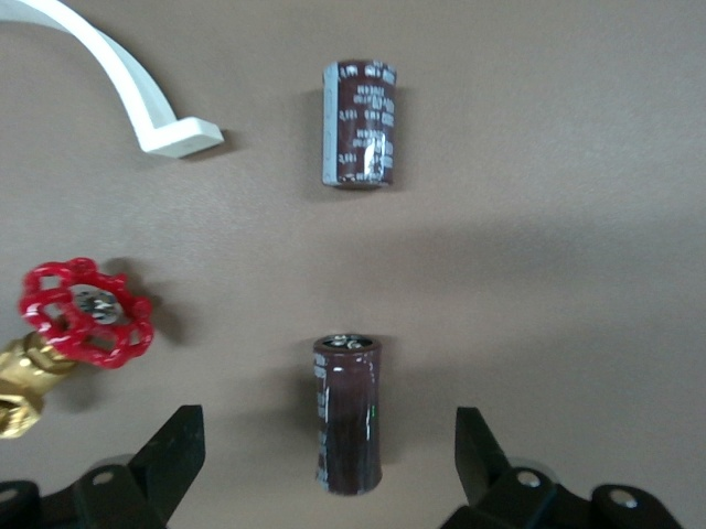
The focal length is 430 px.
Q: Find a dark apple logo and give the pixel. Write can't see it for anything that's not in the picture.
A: can't see it
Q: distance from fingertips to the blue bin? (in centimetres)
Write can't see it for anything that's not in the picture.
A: can't see it
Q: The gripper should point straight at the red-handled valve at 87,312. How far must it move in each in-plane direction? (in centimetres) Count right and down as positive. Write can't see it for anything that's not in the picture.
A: -9.1, -4.6
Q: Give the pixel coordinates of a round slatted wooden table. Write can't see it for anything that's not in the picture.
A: can't see it
